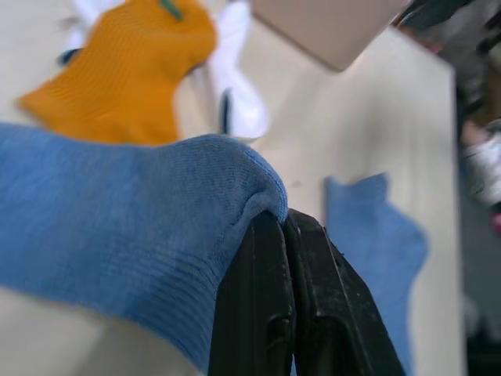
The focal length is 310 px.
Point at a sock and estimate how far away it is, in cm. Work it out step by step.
Pixel: (112, 97)
Endpoints: (90, 36), (174, 116)
Apparent span = √((174 - 90)² + (116 - 36)²) = 116 px
Real span ≈ 7.4 cm
Distance from the camera = focal length × real span / apparent span = 310 × 7.4 / 116 = 19.8 cm
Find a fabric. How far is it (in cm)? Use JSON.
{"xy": [129, 233], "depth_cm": 12.1}
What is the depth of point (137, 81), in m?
0.211
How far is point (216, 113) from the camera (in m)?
0.242
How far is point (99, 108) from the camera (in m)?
0.189
